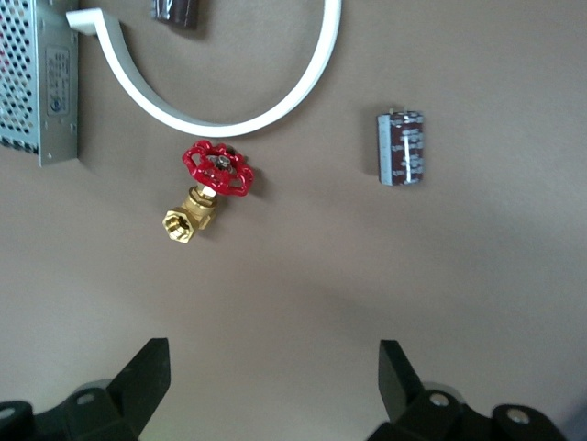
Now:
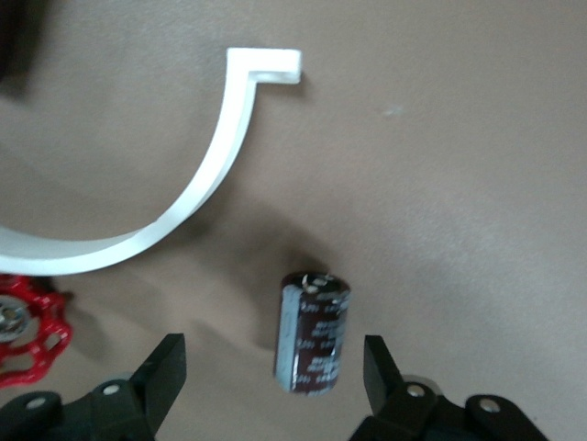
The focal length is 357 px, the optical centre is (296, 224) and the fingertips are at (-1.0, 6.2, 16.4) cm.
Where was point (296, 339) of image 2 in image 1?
[391, 147]
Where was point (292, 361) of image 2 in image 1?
[390, 163]
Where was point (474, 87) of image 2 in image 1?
out of view
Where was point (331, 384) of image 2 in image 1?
[419, 176]
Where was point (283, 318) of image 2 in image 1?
[381, 135]
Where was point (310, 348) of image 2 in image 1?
[400, 150]
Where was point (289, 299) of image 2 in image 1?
[382, 122]
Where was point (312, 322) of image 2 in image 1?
[399, 131]
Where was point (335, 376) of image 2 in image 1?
[421, 171]
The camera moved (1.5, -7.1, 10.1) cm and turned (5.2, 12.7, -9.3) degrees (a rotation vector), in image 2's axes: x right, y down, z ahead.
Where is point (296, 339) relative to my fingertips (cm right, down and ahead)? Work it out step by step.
Match in image 1: (391, 147)
Lens distortion: small
Without the rotation = (391, 147) rotated by (-5.2, -12.7, 9.3) degrees = (317, 192)
Parallax in y = 192 - 339 = -147 px
Pixels from centre = 192 - 224 = -32 px
Depth = (focal length · move down - pixels from centre · move ahead) / parallax = (357 · (-7.1) - (-32) · 10.1) / (-147) = (-2534.7 - (-323.2)) / (-147) = -2211.5 / (-147) = 15.0 cm
Right of the camera = (x - centre x) · depth / focal length = (296 - 296) · 15.0 / 357 = 0.0 cm
Down from the camera = (y - centre y) · depth / focal length = (339 - 224) · 15.0 / 357 = 4.8 cm
From the fingertips = (right, down, depth) - fingertips = (0.0, 4.8, 15.0) - (-1.0, 6.2, 16.4) = (1.0, -1.4, -1.4) cm
Between the fingers? maybe
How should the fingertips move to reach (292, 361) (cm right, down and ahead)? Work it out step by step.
Match in image 1: (390, 163)
Lens distortion: small
Without the rotation = (390, 163) rotated by (-5.2, -12.7, 9.3) degrees = (314, 206)
Parallax in y = 206 - 361 = -155 px
Pixels from centre = 206 - 224 = -18 px
Depth = (focal length · move down - pixels from centre · move ahead) / parallax = (357 · (-7.1) - (-18) · 10.1) / (-155) = (-2534.7 - (-181.8)) / (-155) = -2352.9 / (-155) = 15.2 cm
Right of the camera = (x - centre x) · depth / focal length = (292 - 296) · 15.2 / 357 = -0.2 cm
Down from the camera = (y - centre y) · depth / focal length = (361 - 224) · 15.2 / 357 = 5.8 cm
From the fingertips = (right, down, depth) - fingertips = (-0.2, 5.8, 15.2) - (-1.0, 6.2, 16.4) = (0.8, -0.4, -1.2) cm
Between the fingers? yes
